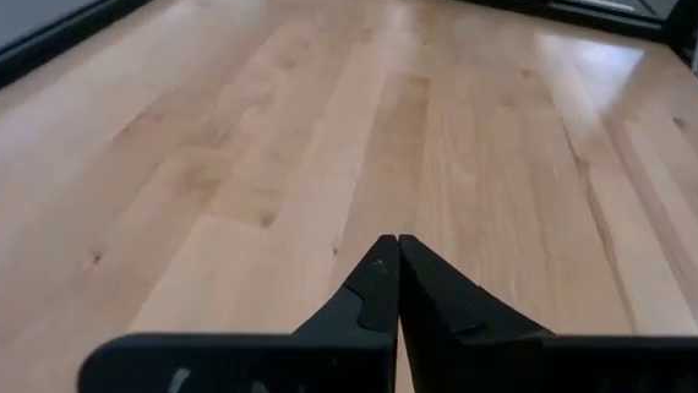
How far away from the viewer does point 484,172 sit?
0.331m

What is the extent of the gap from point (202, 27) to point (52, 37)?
143 millimetres

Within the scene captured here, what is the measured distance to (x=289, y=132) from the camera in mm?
335

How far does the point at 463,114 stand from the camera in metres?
0.390

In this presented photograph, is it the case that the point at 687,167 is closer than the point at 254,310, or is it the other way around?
the point at 254,310

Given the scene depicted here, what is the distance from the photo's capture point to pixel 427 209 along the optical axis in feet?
0.958

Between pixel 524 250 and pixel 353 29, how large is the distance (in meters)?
0.352

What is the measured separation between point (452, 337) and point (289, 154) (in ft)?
0.886

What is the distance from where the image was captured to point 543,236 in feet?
0.941

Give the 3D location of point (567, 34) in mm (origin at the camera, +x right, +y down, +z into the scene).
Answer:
(332, -246, 585)

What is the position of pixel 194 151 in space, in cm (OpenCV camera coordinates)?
(-11.8, -3.5, 30.6)

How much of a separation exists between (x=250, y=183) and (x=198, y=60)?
0.186m

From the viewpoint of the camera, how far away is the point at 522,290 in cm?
25.2

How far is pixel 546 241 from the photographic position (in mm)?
284

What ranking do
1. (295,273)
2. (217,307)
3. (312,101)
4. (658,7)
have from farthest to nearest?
(658,7), (312,101), (295,273), (217,307)

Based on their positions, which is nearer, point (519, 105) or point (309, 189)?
point (309, 189)

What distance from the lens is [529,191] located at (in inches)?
12.61

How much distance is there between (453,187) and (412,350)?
24.0cm

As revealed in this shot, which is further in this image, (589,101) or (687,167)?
(589,101)

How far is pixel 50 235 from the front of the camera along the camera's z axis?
0.239 m

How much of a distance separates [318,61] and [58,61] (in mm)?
243

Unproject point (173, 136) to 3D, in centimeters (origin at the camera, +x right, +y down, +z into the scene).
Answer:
(-13.8, -4.7, 31.4)

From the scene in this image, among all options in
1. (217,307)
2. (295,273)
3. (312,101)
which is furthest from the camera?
(312,101)
